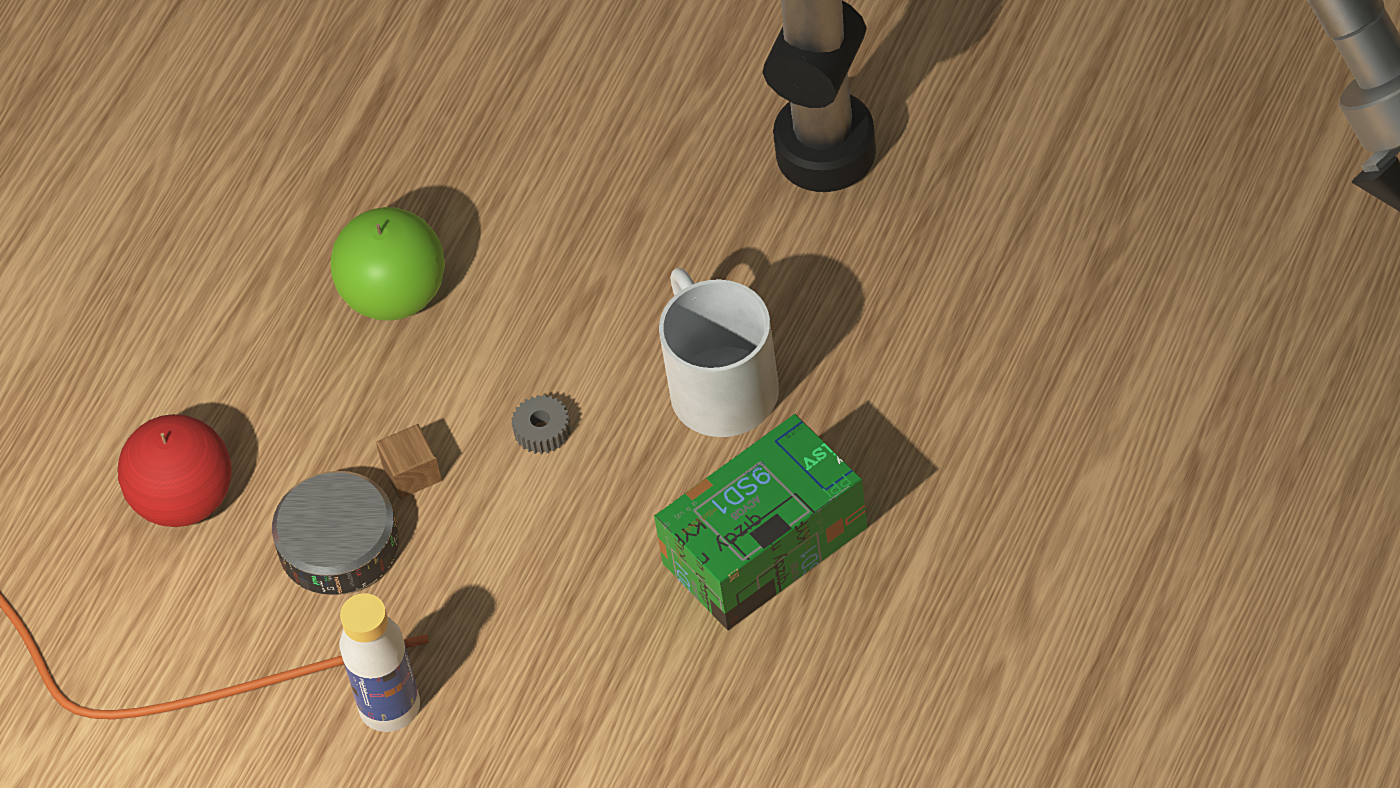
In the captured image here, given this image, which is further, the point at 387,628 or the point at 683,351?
the point at 683,351

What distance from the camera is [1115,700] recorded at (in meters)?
3.145

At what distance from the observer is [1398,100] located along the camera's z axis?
3.105 m

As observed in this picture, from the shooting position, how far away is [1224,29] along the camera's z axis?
3449mm

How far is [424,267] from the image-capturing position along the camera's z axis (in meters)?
3.323

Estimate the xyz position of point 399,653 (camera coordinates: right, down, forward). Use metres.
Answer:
(-0.200, 0.173, 3.119)

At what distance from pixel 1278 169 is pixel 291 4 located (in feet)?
2.480

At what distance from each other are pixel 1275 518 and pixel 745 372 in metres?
0.377

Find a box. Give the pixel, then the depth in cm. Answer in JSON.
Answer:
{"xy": [761, 521], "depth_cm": 317.3}

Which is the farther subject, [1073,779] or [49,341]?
[49,341]

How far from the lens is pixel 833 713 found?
3159 millimetres

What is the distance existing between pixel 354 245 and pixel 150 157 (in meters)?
0.232

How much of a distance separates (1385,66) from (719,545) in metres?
0.549

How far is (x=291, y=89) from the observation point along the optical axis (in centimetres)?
349.5

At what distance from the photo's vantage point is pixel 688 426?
329.7cm

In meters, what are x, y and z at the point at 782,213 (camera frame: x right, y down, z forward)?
(0.060, -0.131, 3.392)

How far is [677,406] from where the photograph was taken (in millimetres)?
3288
